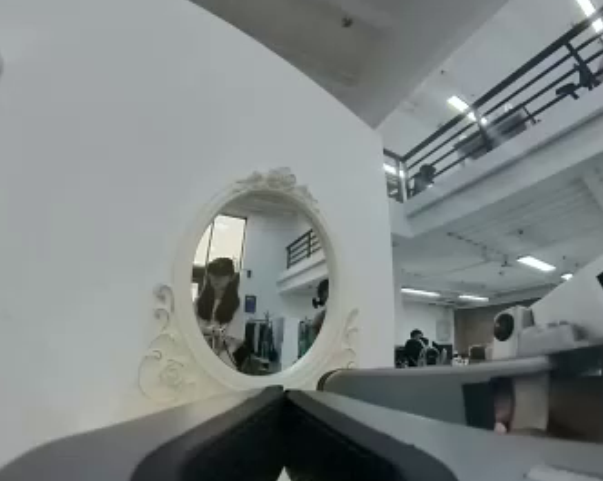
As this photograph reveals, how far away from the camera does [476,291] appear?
18.132 ft

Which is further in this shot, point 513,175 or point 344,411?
point 513,175

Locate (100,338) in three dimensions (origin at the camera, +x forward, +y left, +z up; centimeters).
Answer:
(58.5, 52.6, -25.4)

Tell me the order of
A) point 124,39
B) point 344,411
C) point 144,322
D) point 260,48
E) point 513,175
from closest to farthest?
point 344,411
point 144,322
point 124,39
point 260,48
point 513,175

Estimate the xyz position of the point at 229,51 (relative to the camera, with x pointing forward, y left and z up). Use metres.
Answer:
(1.091, 0.310, 0.864)

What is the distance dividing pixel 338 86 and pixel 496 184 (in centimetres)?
322.5

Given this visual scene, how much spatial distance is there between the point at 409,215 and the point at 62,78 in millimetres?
3891

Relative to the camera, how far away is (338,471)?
70mm

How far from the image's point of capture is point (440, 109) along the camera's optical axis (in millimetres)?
4878

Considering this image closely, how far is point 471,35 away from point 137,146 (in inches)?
177.98

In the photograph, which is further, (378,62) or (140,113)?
(378,62)

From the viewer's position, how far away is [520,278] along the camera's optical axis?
485.4 centimetres

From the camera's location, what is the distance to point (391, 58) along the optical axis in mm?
4241

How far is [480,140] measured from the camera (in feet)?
9.528

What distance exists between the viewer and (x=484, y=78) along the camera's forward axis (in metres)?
3.947

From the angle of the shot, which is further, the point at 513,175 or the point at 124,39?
the point at 513,175

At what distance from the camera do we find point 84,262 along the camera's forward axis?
24.49 inches

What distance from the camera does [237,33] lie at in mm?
1155

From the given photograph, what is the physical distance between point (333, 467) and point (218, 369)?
2.222 ft

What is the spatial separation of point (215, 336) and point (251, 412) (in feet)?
2.292

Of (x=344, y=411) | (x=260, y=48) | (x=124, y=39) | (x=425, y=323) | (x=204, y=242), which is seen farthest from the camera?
(x=425, y=323)

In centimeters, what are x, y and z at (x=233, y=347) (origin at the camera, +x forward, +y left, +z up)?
(73.4, 19.4, -30.9)

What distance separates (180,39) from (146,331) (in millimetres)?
1209
